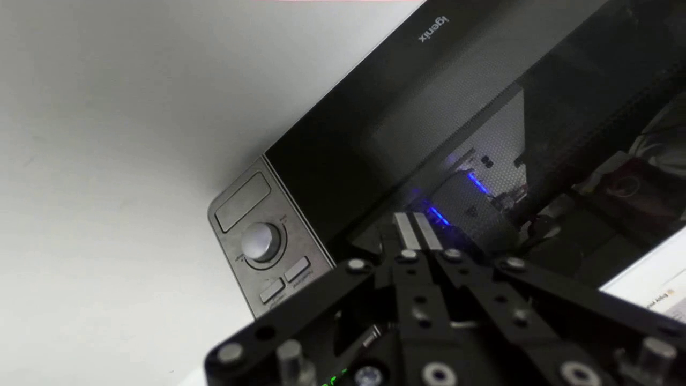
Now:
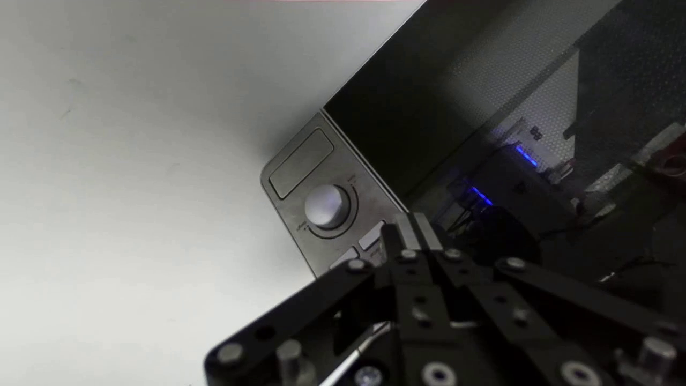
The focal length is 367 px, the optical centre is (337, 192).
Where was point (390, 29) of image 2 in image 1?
[324, 89]
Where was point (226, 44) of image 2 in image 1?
[174, 105]
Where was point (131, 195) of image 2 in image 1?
[85, 227]
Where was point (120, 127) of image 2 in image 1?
[77, 171]
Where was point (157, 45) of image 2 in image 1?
[112, 108]
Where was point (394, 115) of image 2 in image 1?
[321, 165]
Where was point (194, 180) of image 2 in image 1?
[146, 213]
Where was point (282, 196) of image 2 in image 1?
[225, 230]
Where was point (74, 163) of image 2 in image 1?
[33, 201]
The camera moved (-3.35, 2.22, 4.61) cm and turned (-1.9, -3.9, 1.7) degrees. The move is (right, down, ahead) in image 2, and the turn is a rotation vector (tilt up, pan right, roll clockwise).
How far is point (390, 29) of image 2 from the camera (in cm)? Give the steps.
In image 1: (324, 89)
Lens distortion: small
Without the rotation = (324, 89) rotated by (1.9, 3.9, -1.7) degrees = (346, 76)
Shift in y = 76 - 29 = 47 px
Pixels from centre = 76 - 192 = -116 px
Depth = (focal length × move down - pixels from centre × move ahead) / shift = (367 × 2.22 - (-116) × 4.61) / 47 = (814.74 - (-534.76)) / 47 = 1349.5 / 47 = 28.7 cm
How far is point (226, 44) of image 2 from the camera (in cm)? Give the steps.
In image 1: (174, 105)
Lens distortion: small
Without the rotation = (174, 105) rotated by (1.9, 3.9, -1.7) degrees = (199, 99)
Shift in y = 99 - 44 = 55 px
Pixels from centre = 99 - 192 = -93 px
Depth = (focal length × move down - pixels from centre × move ahead) / shift = (367 × 2.22 - (-93) × 4.61) / 55 = (814.74 - (-428.73)) / 55 = 1243.47 / 55 = 22.6 cm
